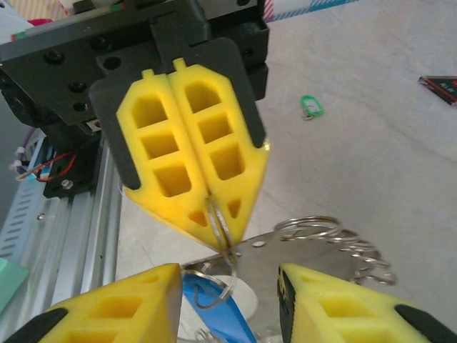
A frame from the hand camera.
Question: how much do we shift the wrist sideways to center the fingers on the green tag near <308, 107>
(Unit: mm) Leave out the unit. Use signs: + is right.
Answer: +115

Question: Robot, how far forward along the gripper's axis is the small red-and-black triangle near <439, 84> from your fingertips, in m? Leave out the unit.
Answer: 0.323

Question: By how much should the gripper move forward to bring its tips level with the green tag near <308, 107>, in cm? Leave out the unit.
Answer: 32.9

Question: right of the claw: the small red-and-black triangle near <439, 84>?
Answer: yep

